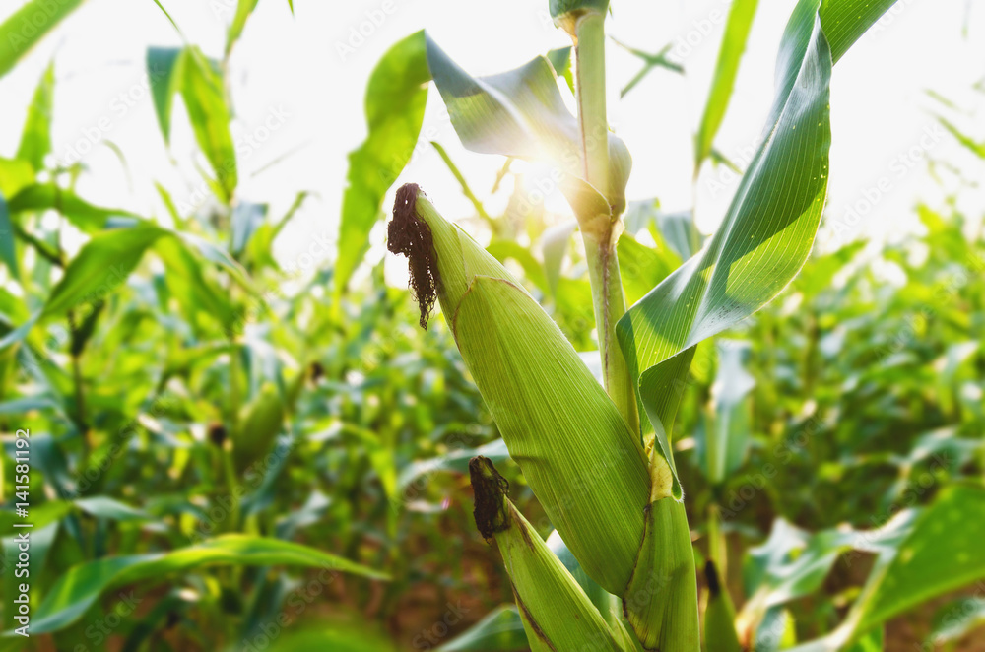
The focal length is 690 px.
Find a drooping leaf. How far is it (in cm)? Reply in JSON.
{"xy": [172, 561], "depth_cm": 68.0}
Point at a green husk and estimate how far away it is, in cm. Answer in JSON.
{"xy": [533, 392], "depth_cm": 37.6}
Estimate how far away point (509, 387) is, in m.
0.379
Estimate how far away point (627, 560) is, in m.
0.377
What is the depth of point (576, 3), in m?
0.427
